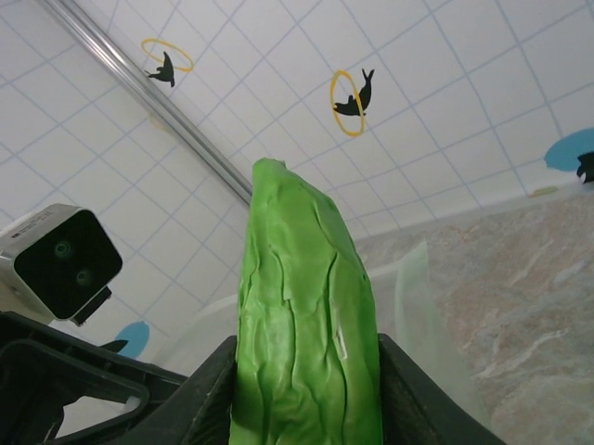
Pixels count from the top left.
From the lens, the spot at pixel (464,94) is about 46.6 cm away.
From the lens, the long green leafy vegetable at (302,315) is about 7.1 cm away.
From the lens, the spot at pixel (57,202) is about 58.6 cm away.
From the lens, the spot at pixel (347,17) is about 46.4 cm away.
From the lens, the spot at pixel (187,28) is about 58.2 cm away.
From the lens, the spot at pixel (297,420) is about 6.7 cm away.
